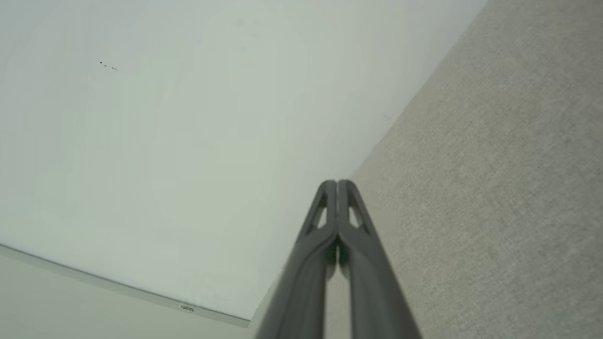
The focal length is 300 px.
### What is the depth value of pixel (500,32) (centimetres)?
The camera is separated from pixel (500,32) by 27.2 cm.

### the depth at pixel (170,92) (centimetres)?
The distance from the camera to pixel (170,92) is 69.0 cm.

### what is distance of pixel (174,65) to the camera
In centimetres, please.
The camera sees pixel (174,65) at a depth of 65.2 cm.

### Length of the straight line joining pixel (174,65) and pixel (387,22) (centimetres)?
From pixel (174,65) to pixel (387,22) it is 43.3 cm.

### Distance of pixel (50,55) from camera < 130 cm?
Yes

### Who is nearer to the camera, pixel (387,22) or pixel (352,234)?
Of pixel (387,22) and pixel (352,234), the lower depth value goes to pixel (352,234).

